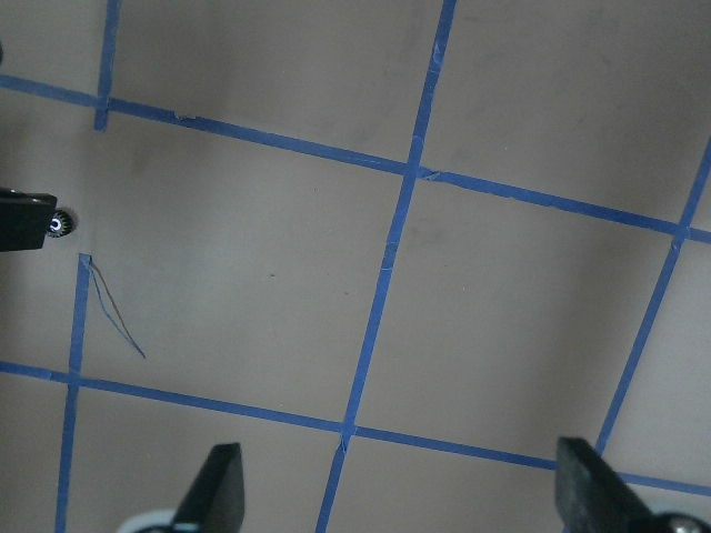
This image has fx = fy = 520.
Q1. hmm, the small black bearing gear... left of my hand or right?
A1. left

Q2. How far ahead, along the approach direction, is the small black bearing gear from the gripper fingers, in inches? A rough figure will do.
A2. approx. 10 inches

